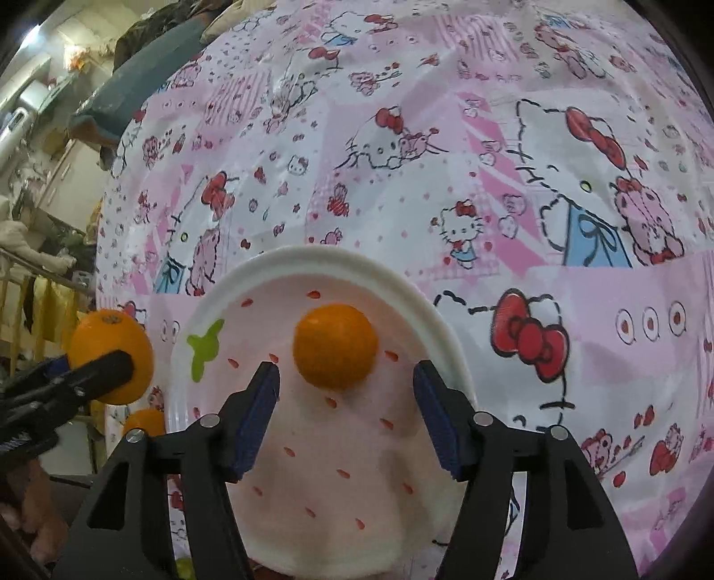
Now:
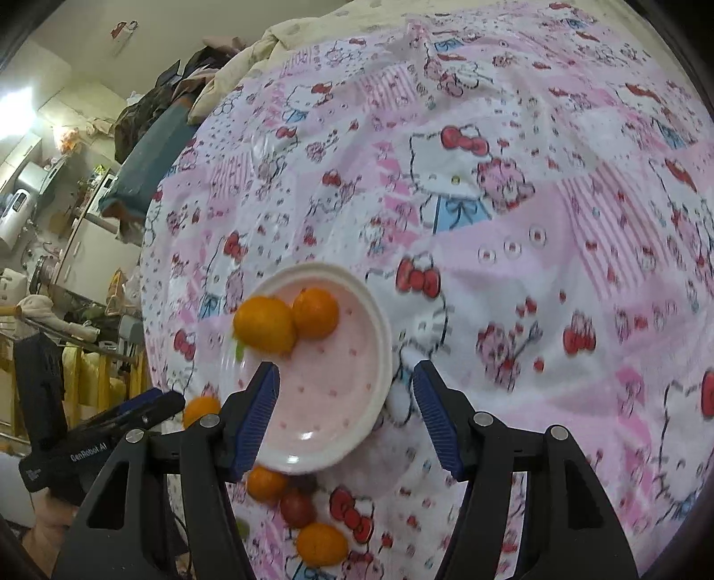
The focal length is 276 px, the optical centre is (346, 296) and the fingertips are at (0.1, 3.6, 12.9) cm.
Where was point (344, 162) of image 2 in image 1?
[410, 103]
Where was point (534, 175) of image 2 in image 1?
[685, 229]
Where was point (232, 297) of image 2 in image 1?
[199, 271]
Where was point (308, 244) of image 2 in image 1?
[334, 213]
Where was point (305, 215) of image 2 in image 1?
[337, 165]
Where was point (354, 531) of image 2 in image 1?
out of view
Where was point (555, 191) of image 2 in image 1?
[702, 263]
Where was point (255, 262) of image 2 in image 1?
[242, 223]
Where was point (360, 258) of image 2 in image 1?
[430, 264]
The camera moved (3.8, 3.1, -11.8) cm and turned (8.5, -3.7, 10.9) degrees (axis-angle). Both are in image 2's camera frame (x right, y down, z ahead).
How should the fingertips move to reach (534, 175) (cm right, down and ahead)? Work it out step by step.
Match in image 1: (685, 229)
Lens distortion: too large to triangulate
Estimated depth: about 17.3 cm
Right of the camera: about 15.7 cm
Down from the camera: about -10.1 cm
Offset = (right, down, depth) - fingertips = (15.7, -10.1, 17.3) - (0.1, 3.6, 12.9) = (15.6, -13.7, 4.4) cm
Would closing now pinch that exact spot? no
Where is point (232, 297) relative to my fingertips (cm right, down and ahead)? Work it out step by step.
Match in image 1: (199, 271)
Lens distortion: significant, but it mostly cancels in the depth
With the camera's turn undone = (199, 271) rotated by (-8.5, 3.7, -10.9) degrees = (222, 338)
Disparity in y = 338 - 297 = 41 px
Pixels from centre = 338 - 296 = 42 px
Depth = (focal length * move down - pixels from centre * move ahead) / disparity = (276 * 3.1 - 42 * (-11.8)) / 41 = (855.6 - (-495.6)) / 41 = 1351.2 / 41 = 33.0 cm
Right of the camera: about -14.4 cm
Down from the camera: about 0.1 cm
Offset = (right, down, depth) - fingertips = (-14.4, 0.1, 33.0) - (0.1, 3.6, 12.9) = (-14.5, -3.5, 20.1) cm
Would closing now pinch that exact spot? no
